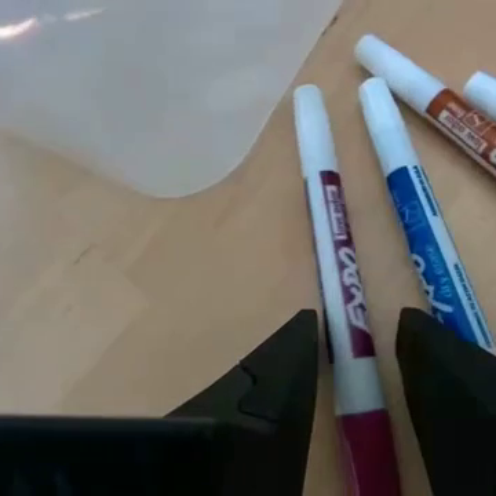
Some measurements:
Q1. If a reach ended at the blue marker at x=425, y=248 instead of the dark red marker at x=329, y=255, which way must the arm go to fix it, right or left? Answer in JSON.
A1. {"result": "left"}

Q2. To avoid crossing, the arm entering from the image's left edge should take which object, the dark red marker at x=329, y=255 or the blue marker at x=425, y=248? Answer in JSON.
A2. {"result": "the dark red marker"}

